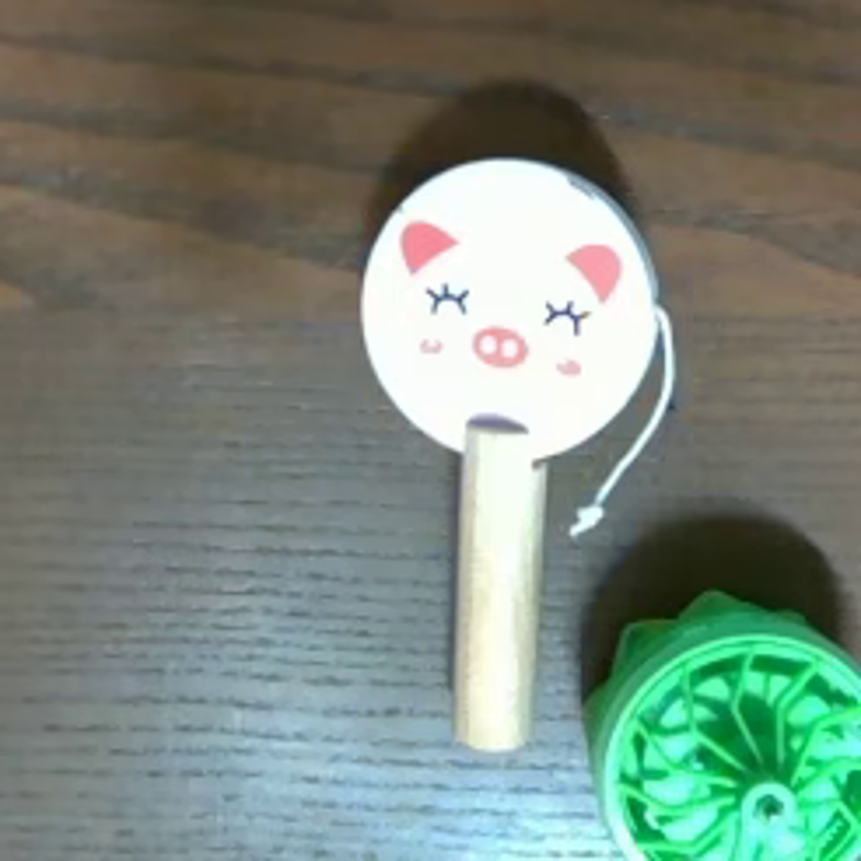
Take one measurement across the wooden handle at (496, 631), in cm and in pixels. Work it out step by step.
Actual size: about 5.9 cm
Opposite edges: (492, 751), (505, 425)
Size in pixels = sqrt((505 - 492)^2 + (751 - 425)^2) = 326 px
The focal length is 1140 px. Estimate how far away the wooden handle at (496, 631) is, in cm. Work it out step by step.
Depth = focal length * actual size / size in pixels = 1140 * 5.9 / 326 = 20.6 cm
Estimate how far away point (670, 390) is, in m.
0.209
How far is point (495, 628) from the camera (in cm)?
19.7
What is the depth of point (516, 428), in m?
0.191
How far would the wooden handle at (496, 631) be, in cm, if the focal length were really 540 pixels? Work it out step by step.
Depth = focal length * actual size / size in pixels = 540 * 5.9 / 326 = 9.8 cm
